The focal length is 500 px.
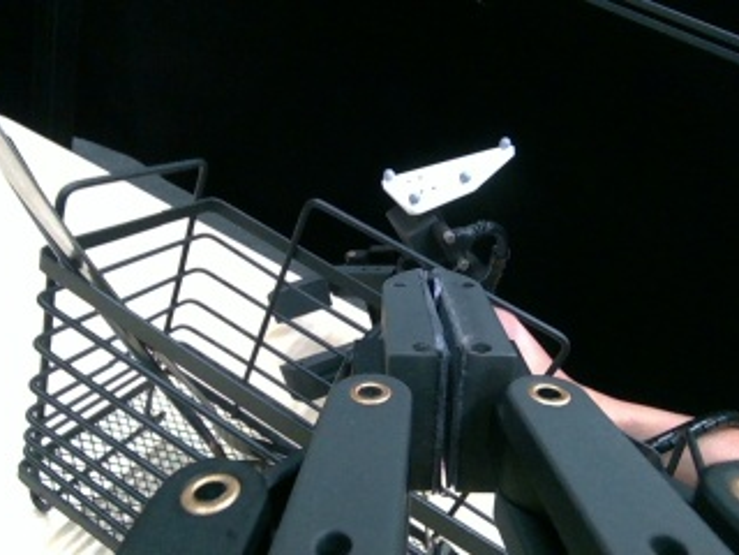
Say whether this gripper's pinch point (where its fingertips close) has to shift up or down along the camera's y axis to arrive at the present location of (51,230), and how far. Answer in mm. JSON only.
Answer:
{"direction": "up", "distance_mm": 20}

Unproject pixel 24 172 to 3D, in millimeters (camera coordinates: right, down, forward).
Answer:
(-85, -26, 125)

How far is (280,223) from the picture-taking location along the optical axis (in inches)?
56.49

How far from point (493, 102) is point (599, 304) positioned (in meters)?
0.53

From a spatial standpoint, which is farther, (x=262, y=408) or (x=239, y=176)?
(x=239, y=176)

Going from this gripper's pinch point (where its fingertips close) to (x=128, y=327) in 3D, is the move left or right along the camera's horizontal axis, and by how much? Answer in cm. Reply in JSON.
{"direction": "left", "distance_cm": 7.8}

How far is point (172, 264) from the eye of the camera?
15.20 inches

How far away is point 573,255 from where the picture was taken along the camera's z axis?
1.16 m

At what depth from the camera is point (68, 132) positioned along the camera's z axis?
57.00 inches

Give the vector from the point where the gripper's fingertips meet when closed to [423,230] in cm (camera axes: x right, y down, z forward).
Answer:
(1.7, -3.4, 16.4)

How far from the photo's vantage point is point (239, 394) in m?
0.13

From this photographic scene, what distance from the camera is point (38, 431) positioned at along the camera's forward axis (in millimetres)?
187

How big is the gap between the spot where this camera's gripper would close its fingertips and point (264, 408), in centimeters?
4.9

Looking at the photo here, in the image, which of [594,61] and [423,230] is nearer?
[423,230]

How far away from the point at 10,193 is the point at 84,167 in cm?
8.5

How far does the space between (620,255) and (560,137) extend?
0.30 m

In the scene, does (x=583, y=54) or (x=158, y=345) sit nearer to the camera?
(x=158, y=345)

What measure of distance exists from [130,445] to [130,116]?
145.5 cm

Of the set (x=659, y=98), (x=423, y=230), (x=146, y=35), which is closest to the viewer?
(x=423, y=230)

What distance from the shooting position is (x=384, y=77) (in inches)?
46.09

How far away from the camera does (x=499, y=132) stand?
112.1cm

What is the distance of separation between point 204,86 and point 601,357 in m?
1.25

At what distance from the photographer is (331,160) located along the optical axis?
130.4cm

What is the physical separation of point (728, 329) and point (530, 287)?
0.44 m

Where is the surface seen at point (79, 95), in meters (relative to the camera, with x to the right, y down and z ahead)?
(-0.846, -0.530, 1.481)

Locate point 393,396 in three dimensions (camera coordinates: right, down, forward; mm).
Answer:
(3, 16, 69)

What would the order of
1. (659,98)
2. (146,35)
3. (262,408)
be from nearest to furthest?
1. (262,408)
2. (659,98)
3. (146,35)
